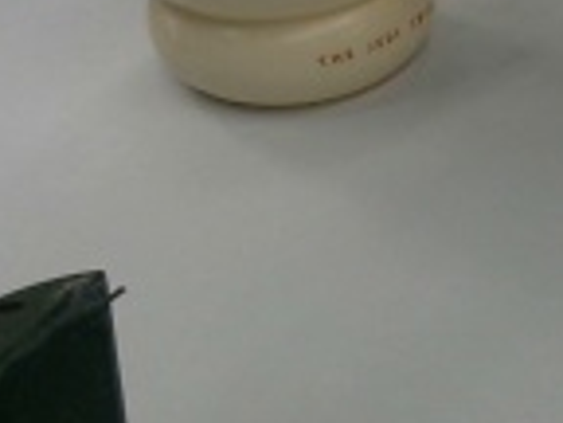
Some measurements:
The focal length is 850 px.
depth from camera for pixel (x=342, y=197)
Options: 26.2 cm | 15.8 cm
26.2 cm
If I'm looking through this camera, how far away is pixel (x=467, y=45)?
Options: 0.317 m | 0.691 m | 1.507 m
0.317 m
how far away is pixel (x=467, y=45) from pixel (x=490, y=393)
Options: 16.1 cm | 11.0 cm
16.1 cm
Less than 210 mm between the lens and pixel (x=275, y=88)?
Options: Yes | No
No
